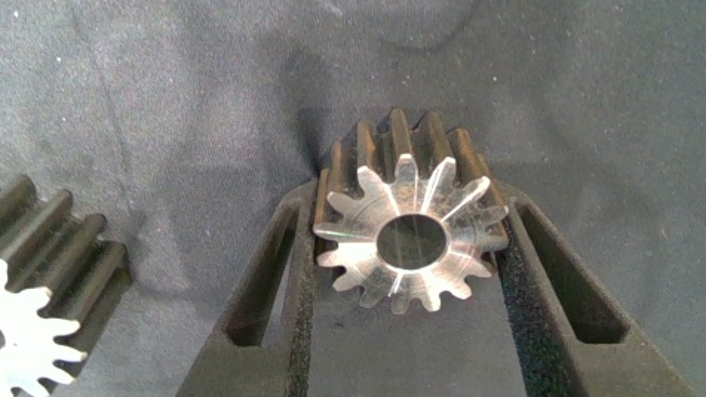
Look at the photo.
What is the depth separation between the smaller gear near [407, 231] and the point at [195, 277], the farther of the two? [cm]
2.4 cm.

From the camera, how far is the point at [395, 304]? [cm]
11.1 cm.

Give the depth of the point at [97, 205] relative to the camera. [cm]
11.8 cm.

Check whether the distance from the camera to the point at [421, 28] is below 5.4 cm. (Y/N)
N.

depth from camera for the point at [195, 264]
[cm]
12.9 cm.

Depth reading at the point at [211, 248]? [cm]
12.6 cm.

